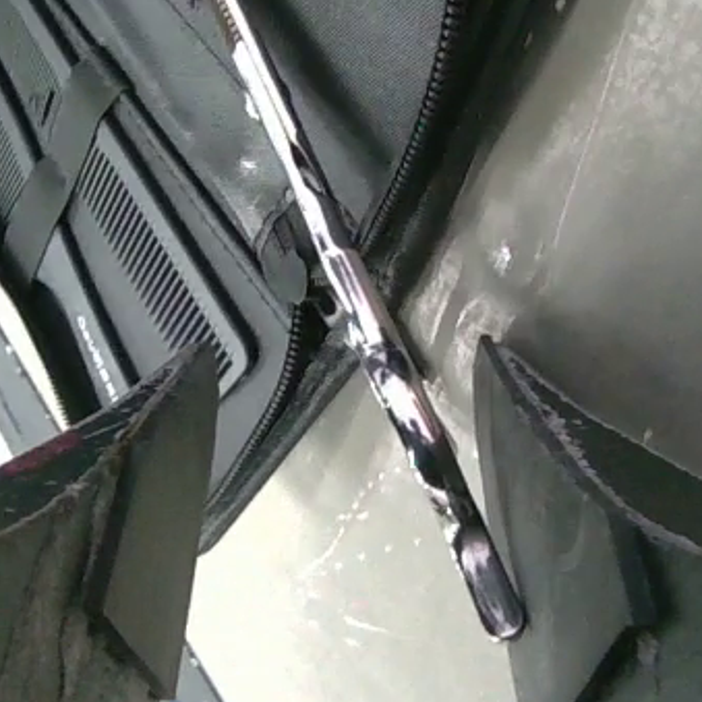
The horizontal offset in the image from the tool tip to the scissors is 0.004 m right.
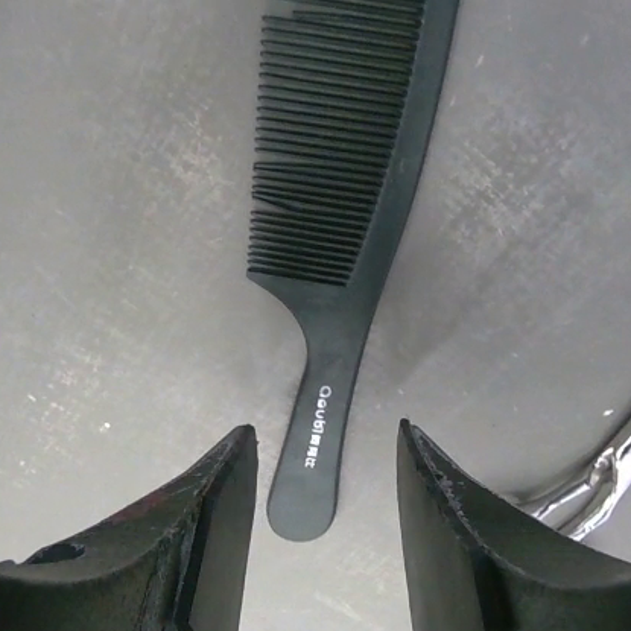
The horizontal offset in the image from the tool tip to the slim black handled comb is 0.006 m right.
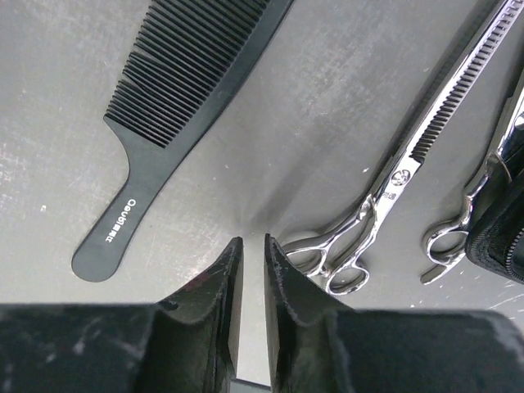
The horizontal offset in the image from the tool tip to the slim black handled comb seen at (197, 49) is 0.018 m left.
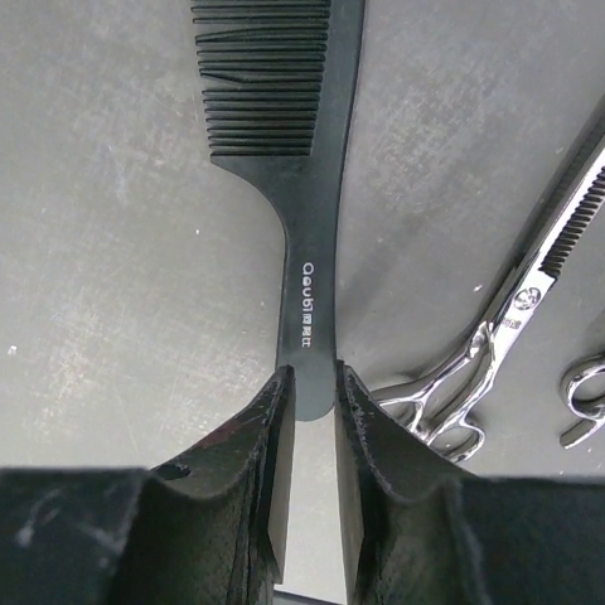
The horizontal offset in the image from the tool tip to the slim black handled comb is 0.007 m left.
